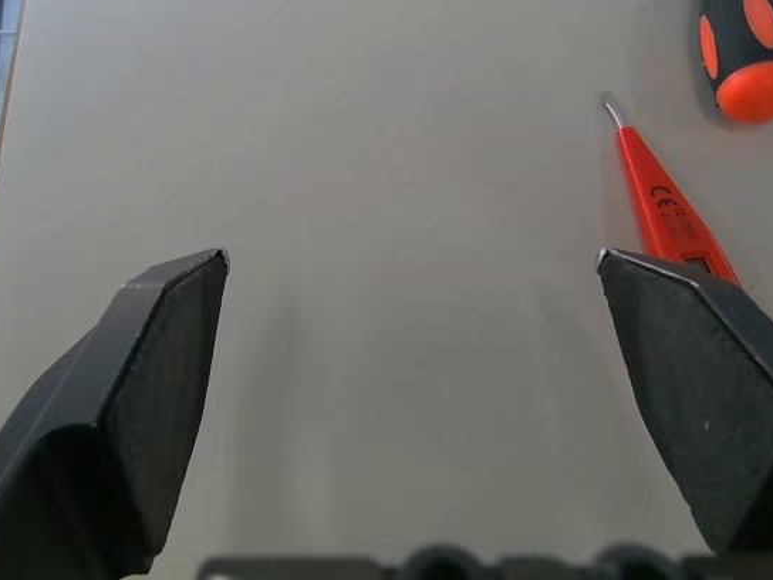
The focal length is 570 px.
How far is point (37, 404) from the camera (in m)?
0.061
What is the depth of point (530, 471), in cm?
11.9
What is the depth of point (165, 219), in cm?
17.0
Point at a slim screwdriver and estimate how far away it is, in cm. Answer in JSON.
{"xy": [667, 202], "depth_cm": 14.9}
